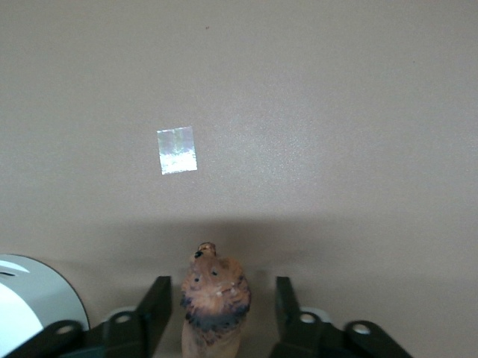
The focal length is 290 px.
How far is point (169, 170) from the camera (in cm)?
19.2
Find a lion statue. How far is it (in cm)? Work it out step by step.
Pixel: (215, 294)
Opposite edges: (181, 300), (250, 300)
Apparent span = 250 - 181 = 69 px
Real span ≈ 3.0 cm
Depth = focal length · real span / apparent span = 290 · 3.0 / 69 = 12.6 cm
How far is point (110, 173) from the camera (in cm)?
19.2
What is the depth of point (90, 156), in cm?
19.3
